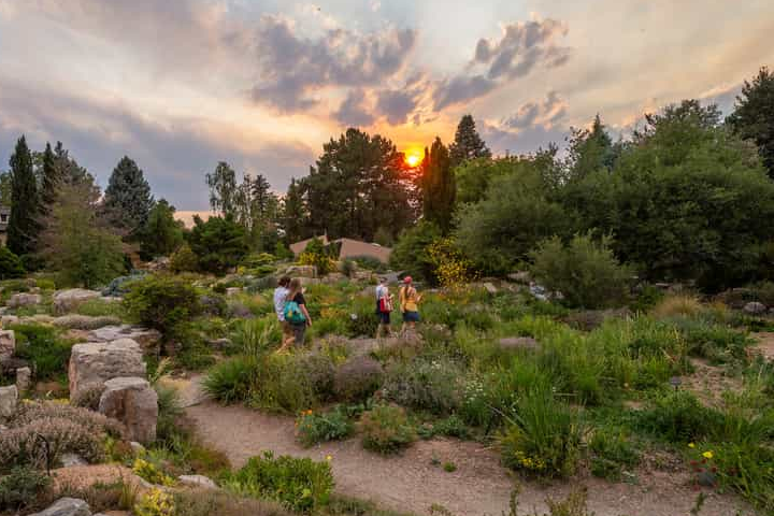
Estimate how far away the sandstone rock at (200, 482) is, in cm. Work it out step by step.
Opposite edges: (177, 479), (217, 485)
Physical span ~ 36.9 cm
Span in pixels = sqrt((217 - 177)**2 + (485 - 479)**2) = 40 px
Focal length ~ 430 px
Depth = focal length * physical span / span in pixels = 430 * 36.9 / 40 = 396.7 cm
